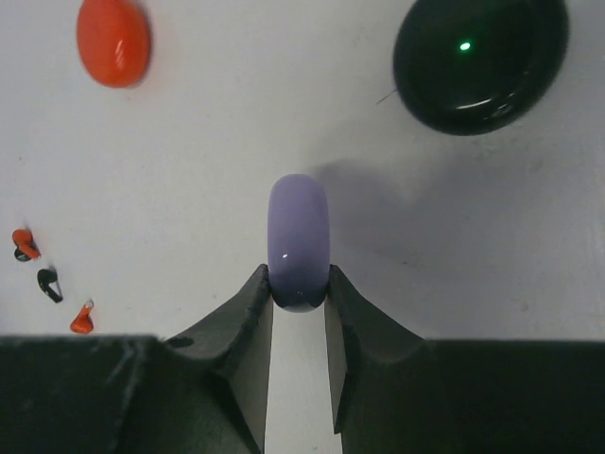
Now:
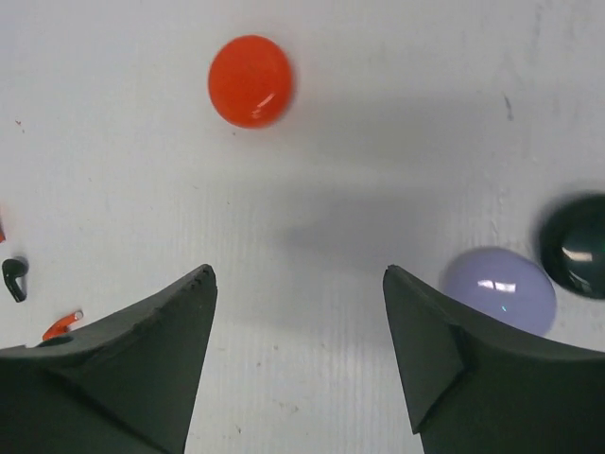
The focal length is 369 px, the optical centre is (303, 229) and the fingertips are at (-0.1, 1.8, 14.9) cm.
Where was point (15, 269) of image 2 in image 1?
[47, 277]
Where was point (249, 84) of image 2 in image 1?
[106, 42]
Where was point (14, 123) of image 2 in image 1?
[16, 159]
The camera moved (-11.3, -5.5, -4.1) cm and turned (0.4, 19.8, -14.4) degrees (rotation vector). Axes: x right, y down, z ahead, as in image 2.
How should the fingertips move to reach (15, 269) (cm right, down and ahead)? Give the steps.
Match in image 1: (47, 277)
Lens distortion: small
Without the rotation = (47, 277) rotated by (-0.4, -19.8, 14.4) degrees = (-221, 187)
Parallax in x = -221 - 15 = -236 px
Pixels from centre = -221 - 303 = -524 px
Depth = (focal length × move right - pixels from centre × move ahead) / parallax = (369 × (-11.3) - (-524) × (-4.1)) / (-236) = (-4169.7 - 2148.4) / (-236) = -6318.1 / (-236) = 26.8 cm
Right of the camera ≈ -21.2 cm
Down from the camera ≈ 2.9 cm
Offset = (right, down, depth) - fingertips = (-21.2, 2.9, 26.8) - (-0.1, 1.8, 14.9) = (-21.1, 1.1, 11.9) cm
Between the fingers? no
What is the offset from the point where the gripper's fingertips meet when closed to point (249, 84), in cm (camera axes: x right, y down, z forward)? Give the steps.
Match in image 1: (106, 42)
Lens distortion: small
Without the rotation = (106, 42) rotated by (-0.4, -19.8, 14.4) degrees = (-24, -79)
Parallax in x = -24 - 249 = -273 px
Pixels from centre = -24 - 303 = -327 px
Depth = (focal length × move right - pixels from centre × move ahead) / parallax = (369 × (-11.3) - (-327) × (-4.1)) / (-273) = (-4169.7 - 1340.7) / (-273) = -5510.4 / (-273) = 20.2 cm
Right of the camera = (x - centre x) × depth / focal length = (249 - 303) × 20.2 / 369 = -3.0 cm
Down from the camera = (y - centre y) × depth / focal length = (84 - 229) × 20.2 / 369 = -7.9 cm
Offset = (right, down, depth) - fingertips = (-3.0, -7.9, 20.2) - (-0.1, 1.8, 14.9) = (-2.9, -9.7, 5.3) cm
Between the fingers? no
